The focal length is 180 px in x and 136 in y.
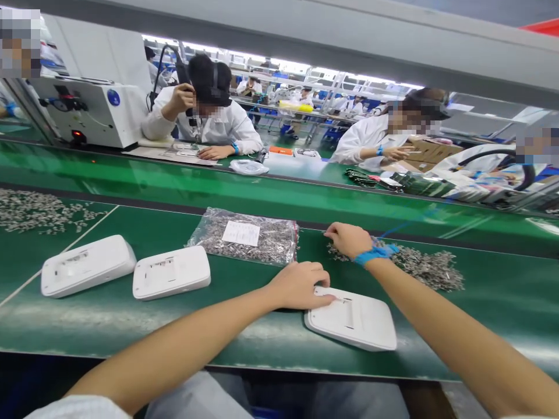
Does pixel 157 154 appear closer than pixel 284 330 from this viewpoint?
No

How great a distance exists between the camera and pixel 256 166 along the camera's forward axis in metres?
0.78

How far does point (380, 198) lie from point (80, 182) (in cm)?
161.9

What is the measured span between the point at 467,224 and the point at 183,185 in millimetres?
1608

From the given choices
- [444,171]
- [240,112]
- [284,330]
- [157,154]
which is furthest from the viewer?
[444,171]

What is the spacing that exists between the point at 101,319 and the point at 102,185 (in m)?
0.90

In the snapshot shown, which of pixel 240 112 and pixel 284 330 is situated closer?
pixel 284 330

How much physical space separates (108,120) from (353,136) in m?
1.19

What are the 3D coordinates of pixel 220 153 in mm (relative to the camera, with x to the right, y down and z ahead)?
(-274, -340, 815)

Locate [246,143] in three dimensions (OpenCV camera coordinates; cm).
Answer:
(-16.9, -43.2, 89.7)

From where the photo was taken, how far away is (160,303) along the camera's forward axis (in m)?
0.28

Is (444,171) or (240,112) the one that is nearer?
(240,112)

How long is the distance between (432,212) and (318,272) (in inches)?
46.21

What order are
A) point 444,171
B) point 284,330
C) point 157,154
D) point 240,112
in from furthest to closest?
point 444,171
point 240,112
point 157,154
point 284,330

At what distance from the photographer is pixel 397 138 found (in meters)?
1.24

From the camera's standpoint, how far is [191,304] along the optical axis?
0.30 meters

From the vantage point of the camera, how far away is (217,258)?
0.38 meters

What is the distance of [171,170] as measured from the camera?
94.7 centimetres

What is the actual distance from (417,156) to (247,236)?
370.2cm

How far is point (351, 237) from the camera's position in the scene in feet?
1.31

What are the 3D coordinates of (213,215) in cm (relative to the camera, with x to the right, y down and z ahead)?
(-17.6, 2.0, 46.2)

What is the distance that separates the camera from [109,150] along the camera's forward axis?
0.67 meters

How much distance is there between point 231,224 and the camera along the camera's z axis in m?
0.42
